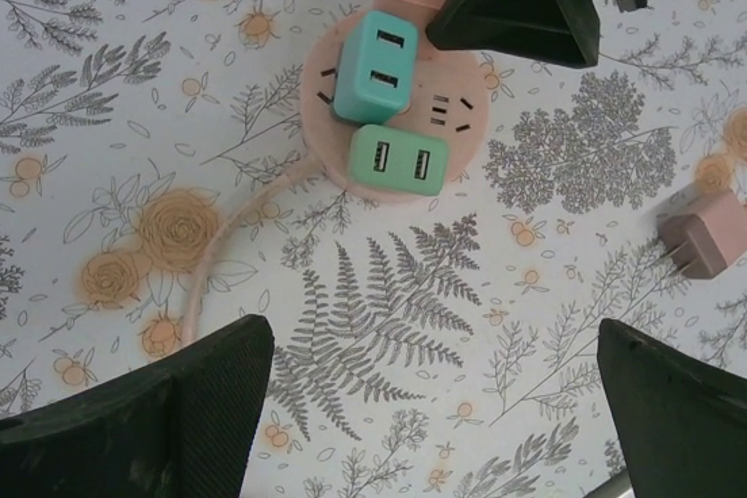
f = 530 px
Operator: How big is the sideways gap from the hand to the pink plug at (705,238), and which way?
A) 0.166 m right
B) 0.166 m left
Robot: A
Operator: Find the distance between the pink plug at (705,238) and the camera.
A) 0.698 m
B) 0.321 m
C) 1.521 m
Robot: B
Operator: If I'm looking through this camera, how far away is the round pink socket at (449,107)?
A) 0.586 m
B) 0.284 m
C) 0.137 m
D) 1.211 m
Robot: B
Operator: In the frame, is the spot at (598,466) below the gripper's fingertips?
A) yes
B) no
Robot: A
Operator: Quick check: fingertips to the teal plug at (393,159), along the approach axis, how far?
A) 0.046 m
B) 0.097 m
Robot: B
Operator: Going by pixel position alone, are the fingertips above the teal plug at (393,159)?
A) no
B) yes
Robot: A
